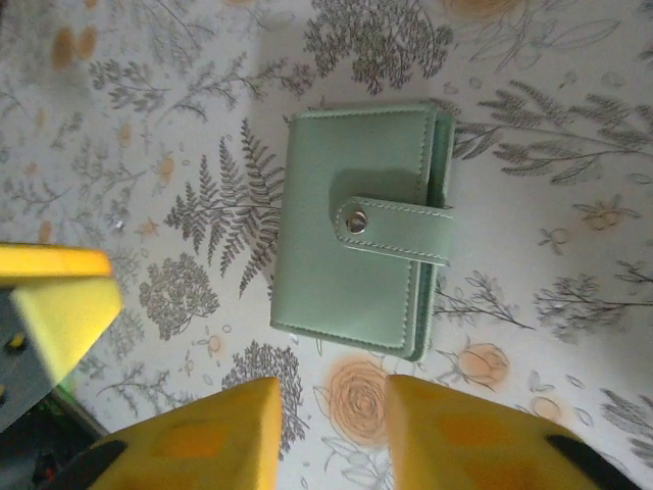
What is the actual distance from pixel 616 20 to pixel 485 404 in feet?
0.486

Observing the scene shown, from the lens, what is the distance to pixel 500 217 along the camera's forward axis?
0.517ft

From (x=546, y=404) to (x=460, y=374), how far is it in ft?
0.105

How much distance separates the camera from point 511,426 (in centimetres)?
6.7

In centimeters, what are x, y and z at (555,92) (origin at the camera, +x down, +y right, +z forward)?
(-5.8, 8.6, 15.0)

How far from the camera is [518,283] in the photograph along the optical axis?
15.3 centimetres

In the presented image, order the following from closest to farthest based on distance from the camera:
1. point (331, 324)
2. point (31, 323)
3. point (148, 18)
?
1. point (31, 323)
2. point (331, 324)
3. point (148, 18)

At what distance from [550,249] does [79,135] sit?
0.352 m

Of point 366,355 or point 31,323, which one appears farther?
point 366,355

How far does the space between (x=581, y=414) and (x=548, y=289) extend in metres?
0.045

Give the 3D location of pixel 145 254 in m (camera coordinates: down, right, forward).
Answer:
(0.007, -0.126, 0.272)

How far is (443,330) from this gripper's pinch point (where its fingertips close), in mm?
87

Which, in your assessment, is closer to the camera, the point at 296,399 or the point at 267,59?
the point at 296,399

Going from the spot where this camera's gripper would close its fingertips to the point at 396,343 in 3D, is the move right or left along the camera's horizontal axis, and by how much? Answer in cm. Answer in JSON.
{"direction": "right", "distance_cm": 2.6}

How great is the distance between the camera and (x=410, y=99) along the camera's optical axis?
179 millimetres

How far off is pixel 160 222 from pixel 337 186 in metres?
0.147

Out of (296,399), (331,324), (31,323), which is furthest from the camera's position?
(296,399)

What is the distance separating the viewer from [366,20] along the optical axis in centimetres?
19.3

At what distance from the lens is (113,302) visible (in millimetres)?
156

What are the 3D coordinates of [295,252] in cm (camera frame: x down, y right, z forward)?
(0.4, -1.6, 18.4)

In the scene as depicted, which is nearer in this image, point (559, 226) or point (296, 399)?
point (559, 226)

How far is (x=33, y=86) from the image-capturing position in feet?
1.224

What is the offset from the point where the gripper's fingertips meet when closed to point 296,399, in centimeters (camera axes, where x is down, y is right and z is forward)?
(4.3, -1.8, 10.9)

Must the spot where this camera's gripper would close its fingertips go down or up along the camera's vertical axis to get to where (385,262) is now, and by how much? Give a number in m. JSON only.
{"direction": "up", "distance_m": 0.028}

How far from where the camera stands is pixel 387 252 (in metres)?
0.160

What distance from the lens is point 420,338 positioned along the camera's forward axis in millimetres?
162

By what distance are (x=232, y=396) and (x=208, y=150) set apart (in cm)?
19.5
